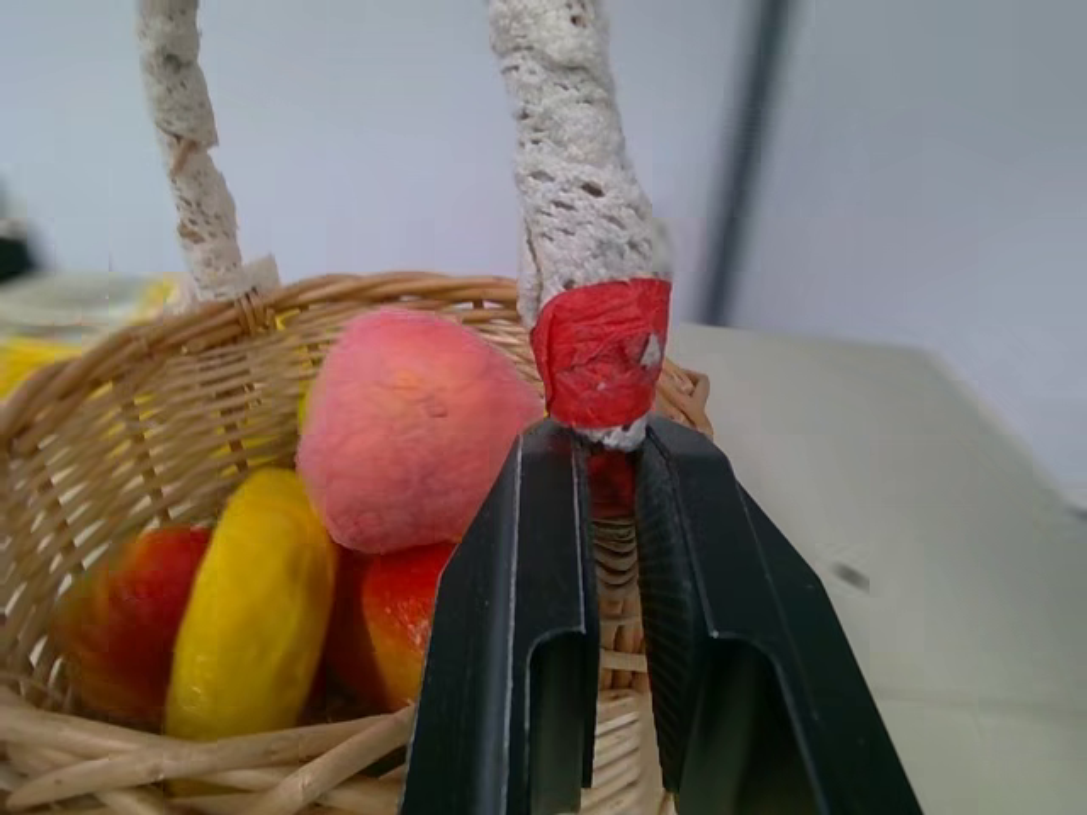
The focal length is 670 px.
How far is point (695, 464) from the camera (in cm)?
7.7
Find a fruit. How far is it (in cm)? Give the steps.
Position in the image: (420, 408)
Opposite edges: (333, 536), (470, 332)
Apparent span = sqrt((470 - 333)**2 + (536 - 332)**2) = 246 px
True span ~ 6.7 cm
Depth = focal length * true span / apparent span = 670 * 6.7 / 246 = 18.2 cm
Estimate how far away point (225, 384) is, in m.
0.247
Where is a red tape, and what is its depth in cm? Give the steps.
Position in the image: (595, 330)
Opposite edges: (600, 284), (600, 428)
Apparent span = 428 - 284 = 144 px
True span ~ 1.8 cm
Depth = focal length * true span / apparent span = 670 * 1.8 / 144 = 8.4 cm
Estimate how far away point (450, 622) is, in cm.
6.2
